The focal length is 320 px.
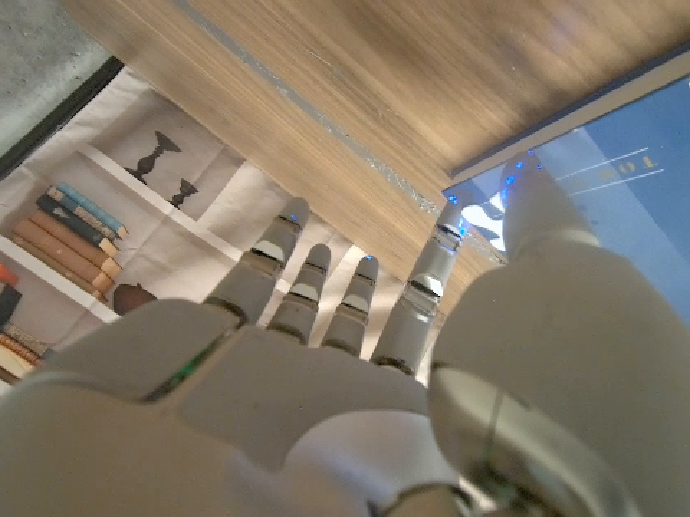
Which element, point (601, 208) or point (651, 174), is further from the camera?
point (601, 208)

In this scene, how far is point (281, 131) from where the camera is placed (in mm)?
391

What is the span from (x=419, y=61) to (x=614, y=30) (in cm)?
10.0

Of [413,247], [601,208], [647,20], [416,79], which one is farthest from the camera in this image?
[413,247]

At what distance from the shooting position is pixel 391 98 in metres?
0.234

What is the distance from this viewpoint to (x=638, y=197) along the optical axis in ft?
0.474

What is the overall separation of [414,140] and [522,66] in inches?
4.02

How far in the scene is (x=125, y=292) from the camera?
20.30 inches

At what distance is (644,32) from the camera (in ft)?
0.387

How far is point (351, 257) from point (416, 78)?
1.239 feet

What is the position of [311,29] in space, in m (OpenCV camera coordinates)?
(-0.022, -0.148, 0.234)

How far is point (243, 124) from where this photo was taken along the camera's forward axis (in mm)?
444

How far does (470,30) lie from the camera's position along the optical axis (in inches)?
6.39

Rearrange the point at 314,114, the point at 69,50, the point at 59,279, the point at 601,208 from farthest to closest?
the point at 69,50 > the point at 59,279 > the point at 314,114 > the point at 601,208

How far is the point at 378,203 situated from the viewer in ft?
1.245

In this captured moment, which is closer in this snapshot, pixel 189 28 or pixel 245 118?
pixel 189 28

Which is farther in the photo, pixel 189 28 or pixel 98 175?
pixel 98 175

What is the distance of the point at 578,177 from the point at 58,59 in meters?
0.726

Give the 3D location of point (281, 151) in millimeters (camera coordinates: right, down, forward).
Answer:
(-80, -129, 436)

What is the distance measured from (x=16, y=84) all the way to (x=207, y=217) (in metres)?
0.309

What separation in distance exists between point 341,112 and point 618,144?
21.0 cm

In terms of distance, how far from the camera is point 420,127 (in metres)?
0.238

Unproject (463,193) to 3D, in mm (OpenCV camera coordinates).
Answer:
(89, -45, 231)
